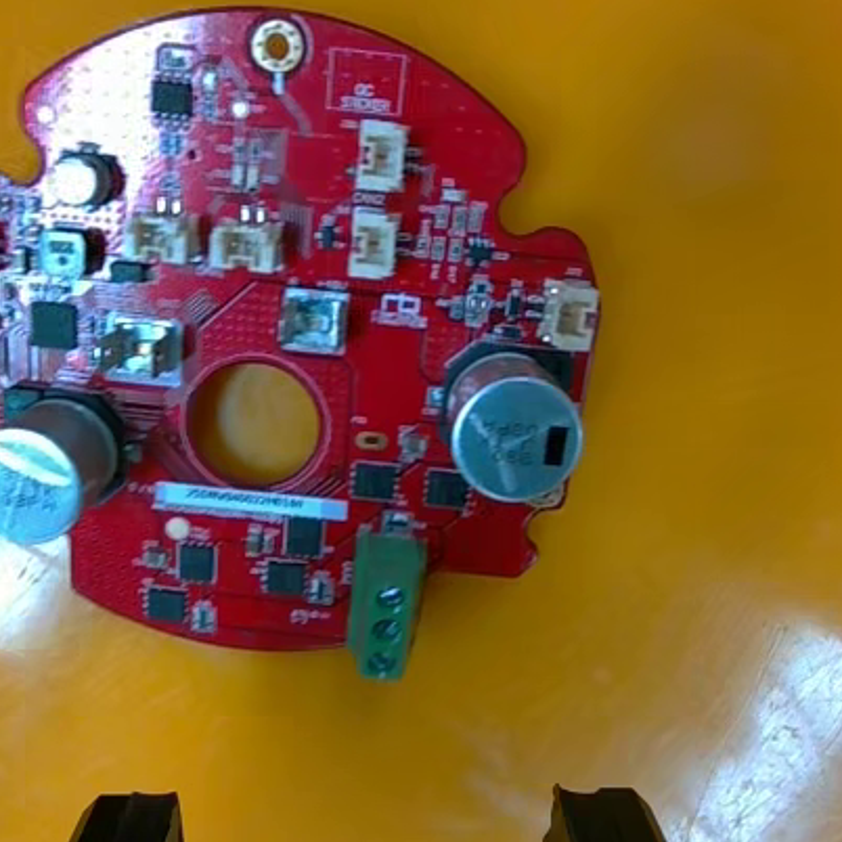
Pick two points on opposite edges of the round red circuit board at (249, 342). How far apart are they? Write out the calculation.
Real size ≈ 9.1 cm
Opposite edges: (187, 638), (318, 16)
Apparent size = √((318 − 187)² + (638 − 16)²) = 636 px
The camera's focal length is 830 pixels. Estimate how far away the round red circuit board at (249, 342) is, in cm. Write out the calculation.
Depth = focal length × real size ÷ apparent size = 830 × 9.1 ÷ 636 = 11.9 cm
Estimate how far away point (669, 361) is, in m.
0.12
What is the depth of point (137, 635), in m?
0.13
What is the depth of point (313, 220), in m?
0.11
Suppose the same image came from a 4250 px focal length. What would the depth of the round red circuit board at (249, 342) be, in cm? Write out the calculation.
Depth = focal length × real size ÷ apparent size = 4250 × 9.1 ÷ 636 = 60.8 cm
